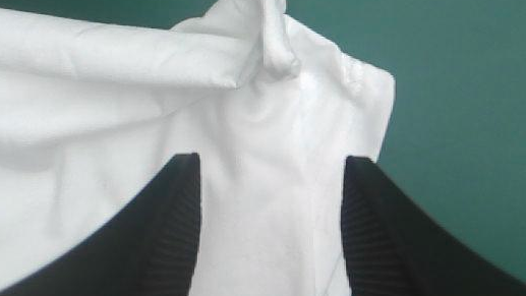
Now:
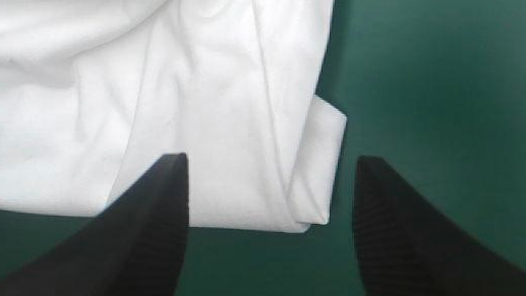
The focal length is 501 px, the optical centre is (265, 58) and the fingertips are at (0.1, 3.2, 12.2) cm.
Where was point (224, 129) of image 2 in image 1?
[259, 244]
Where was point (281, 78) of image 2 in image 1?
[323, 195]
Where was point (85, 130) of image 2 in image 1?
[62, 225]
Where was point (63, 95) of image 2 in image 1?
[33, 180]
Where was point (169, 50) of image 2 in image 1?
[198, 149]
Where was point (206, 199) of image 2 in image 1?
out of view
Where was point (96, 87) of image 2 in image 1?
[84, 176]
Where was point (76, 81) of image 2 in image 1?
[56, 166]
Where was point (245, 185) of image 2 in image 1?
out of view
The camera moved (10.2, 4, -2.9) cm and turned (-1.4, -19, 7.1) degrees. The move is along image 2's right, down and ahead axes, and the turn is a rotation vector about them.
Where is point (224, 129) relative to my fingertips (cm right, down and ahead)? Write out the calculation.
Same point in image 1: (259, 244)
Lens distortion: small
Corrected for the turn = (259, 244) rotated by (1.4, 19, -7.1) degrees = (454, 230)
Shift in x = 454 - 224 = 230 px
Pixels from centre = 454 - 265 = 189 px
Depth = (focal length · move right - pixels from centre · move ahead) / shift = (501 · 10.2 - 189 · (-2.9)) / 230 = (5110.2 - (-548.1)) / 230 = 5658.3 / 230 = 24.6 cm
Right of the camera = (x - centre x) · depth / focal length = (224 - 265) · 24.6 / 501 = -2.0 cm
Down from the camera = (y - centre y) · depth / focal length = (129 - 58) · 24.6 / 501 = 3.5 cm
From the fingertips = (right, down, depth) - fingertips = (-2.0, 3.5, 24.6) - (0.1, 3.2, 12.2) = (-2.1, 0.3, 12.4) cm
Between the fingers? no
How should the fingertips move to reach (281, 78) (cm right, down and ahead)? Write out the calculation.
Same point in image 1: (323, 195)
Lens distortion: small
Corrected for the turn = (323, 195) rotated by (1.4, 19, -7.1) degrees = (522, 176)
Shift in x = 522 - 281 = 241 px
Pixels from centre = 522 - 265 = 257 px
Depth = (focal length · move right - pixels from centre · move ahead) / shift = (501 · 10.2 - 257 · (-2.9)) / 241 = (5110.2 - (-745.3)) / 241 = 5855.5 / 241 = 24.3 cm
Right of the camera = (x - centre x) · depth / focal length = (281 - 265) · 24.3 / 501 = 0.8 cm
Down from the camera = (y - centre y) · depth / focal length = (78 - 58) · 24.3 / 501 = 1.0 cm
From the fingertips = (right, down, depth) - fingertips = (0.8, 1.0, 24.3) - (0.1, 3.2, 12.2) = (0.7, -2.2, 12.1) cm
Between the fingers? no
